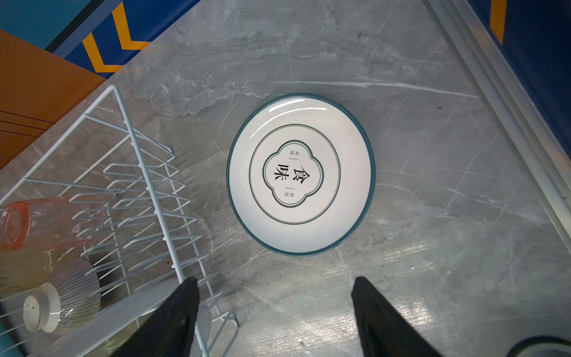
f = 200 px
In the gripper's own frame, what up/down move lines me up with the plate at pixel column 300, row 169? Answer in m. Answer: down by 0.020
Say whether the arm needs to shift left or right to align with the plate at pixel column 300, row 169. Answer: right
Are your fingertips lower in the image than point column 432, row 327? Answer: no
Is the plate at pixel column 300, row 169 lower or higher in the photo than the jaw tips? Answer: higher
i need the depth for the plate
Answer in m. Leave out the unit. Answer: 0.248
